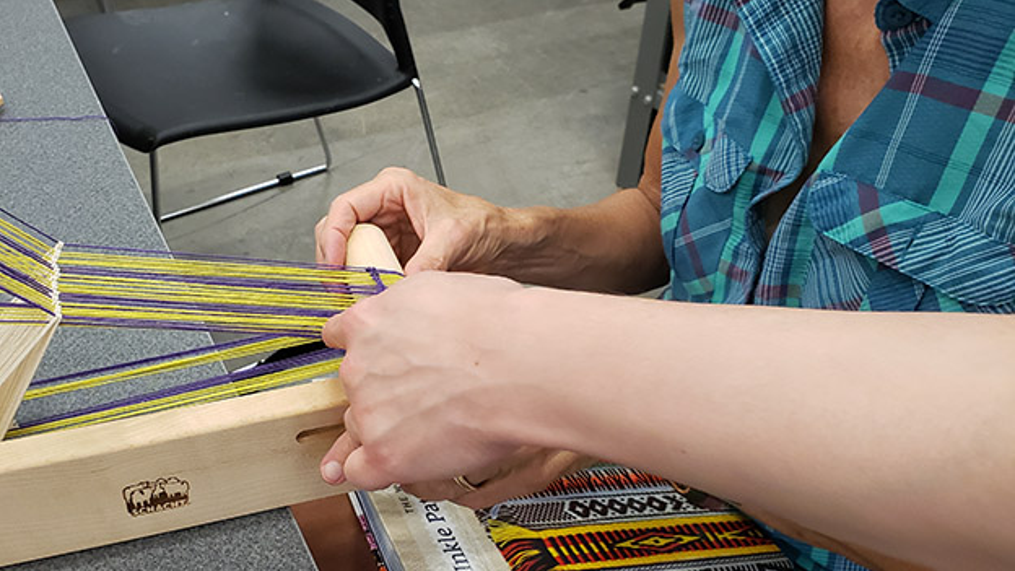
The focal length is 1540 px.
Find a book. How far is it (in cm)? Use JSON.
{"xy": [563, 552], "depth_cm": 90.1}
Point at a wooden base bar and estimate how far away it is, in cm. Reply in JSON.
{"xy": [90, 487], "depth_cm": 83.7}
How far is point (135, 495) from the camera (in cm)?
85.2
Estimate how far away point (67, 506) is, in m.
0.843
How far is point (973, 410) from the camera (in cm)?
68.8
